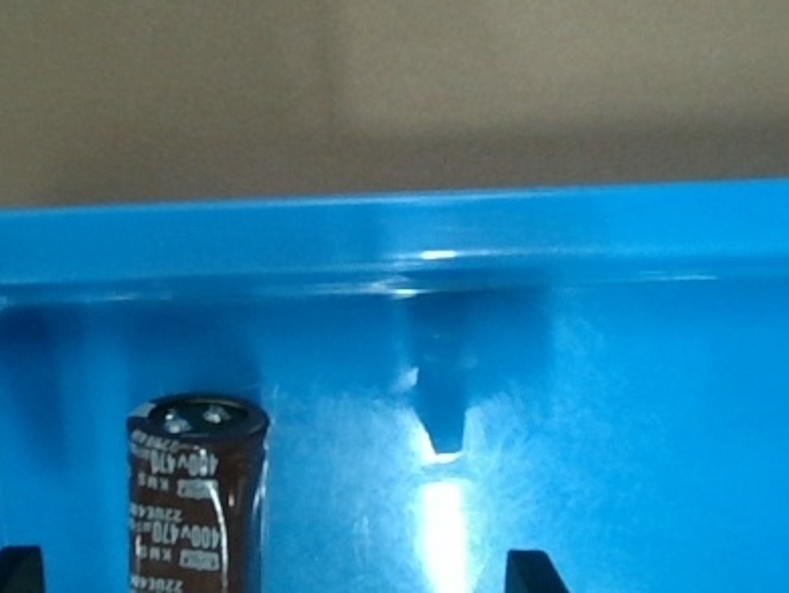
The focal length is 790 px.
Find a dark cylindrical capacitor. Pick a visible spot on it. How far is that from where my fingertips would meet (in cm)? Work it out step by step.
Where the fingertips would meet: pixel (274, 592), depth ≈ 16.4 cm
Dark cylindrical capacitor: pixel (193, 545), depth ≈ 15.8 cm
Ahead = object depth - fingertip depth = 15.8 - 16.4 = -0.6 cm
Right of the fingertips ≈ -1.6 cm
Down from the fingertips ≈ -1.2 cm
Straight-line distance = √(ahead² + right² + down²) = √((-0.6)² + (-1.6)² + (-1.2)²) = 2.1 cm
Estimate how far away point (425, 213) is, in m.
0.14
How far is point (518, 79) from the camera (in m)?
0.17
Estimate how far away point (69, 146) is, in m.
0.17
